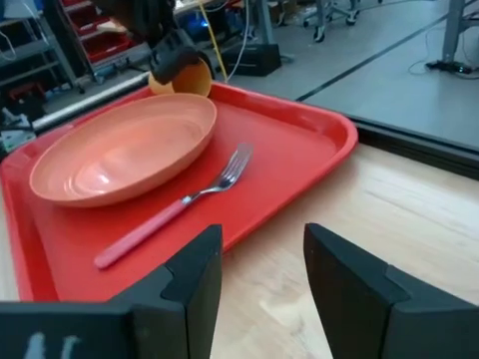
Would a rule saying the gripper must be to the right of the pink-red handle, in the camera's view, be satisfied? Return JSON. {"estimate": "yes"}
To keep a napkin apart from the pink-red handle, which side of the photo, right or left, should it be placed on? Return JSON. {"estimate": "right"}
